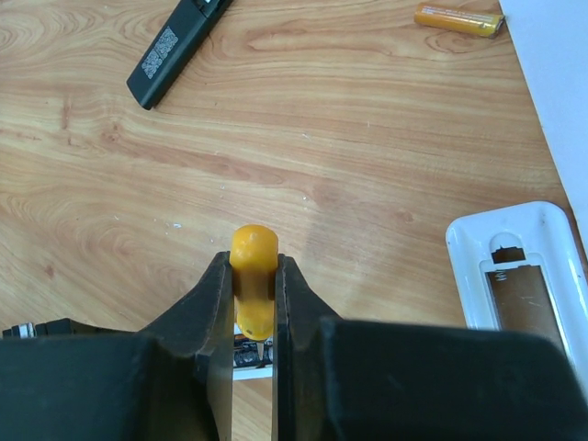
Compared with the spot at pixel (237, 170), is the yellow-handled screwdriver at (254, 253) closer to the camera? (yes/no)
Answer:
Yes.
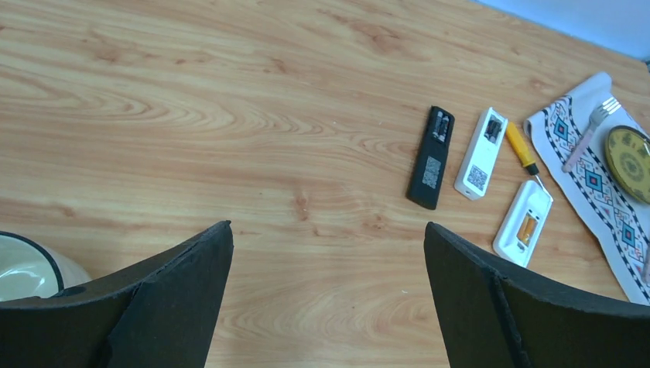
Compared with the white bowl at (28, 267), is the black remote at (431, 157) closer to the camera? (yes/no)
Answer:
No.
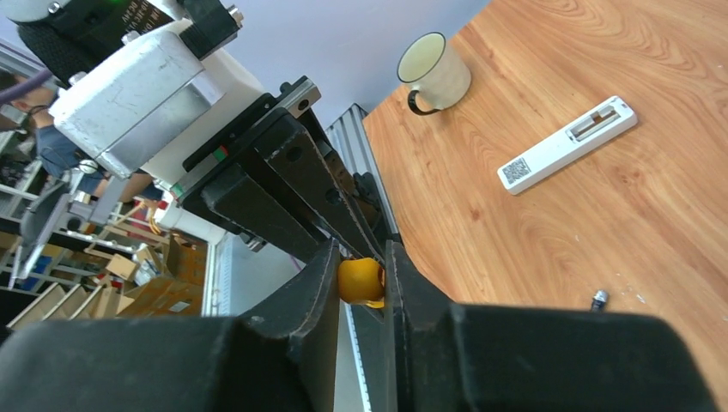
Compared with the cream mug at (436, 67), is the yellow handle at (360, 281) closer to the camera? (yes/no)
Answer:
Yes.
